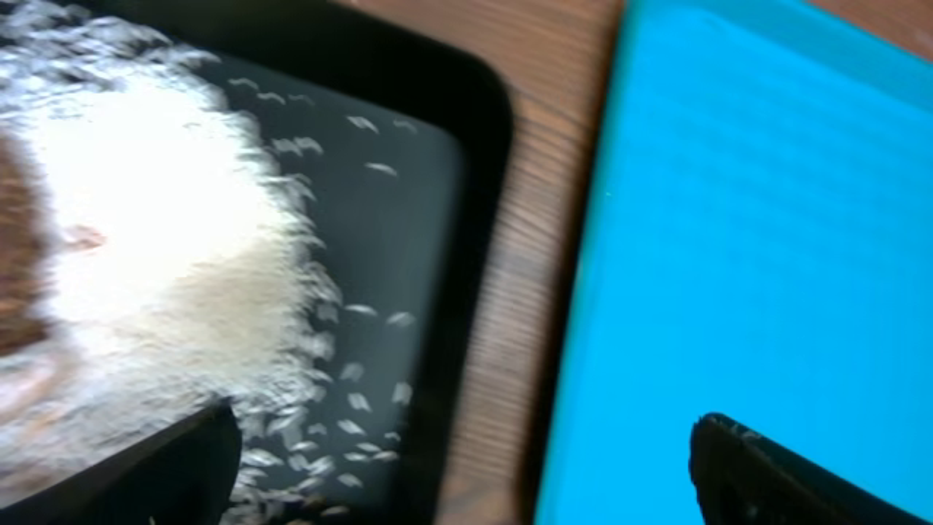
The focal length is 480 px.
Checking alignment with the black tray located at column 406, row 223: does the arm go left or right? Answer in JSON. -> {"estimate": "left"}
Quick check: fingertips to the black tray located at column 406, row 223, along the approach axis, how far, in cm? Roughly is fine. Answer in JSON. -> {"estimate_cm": 10}
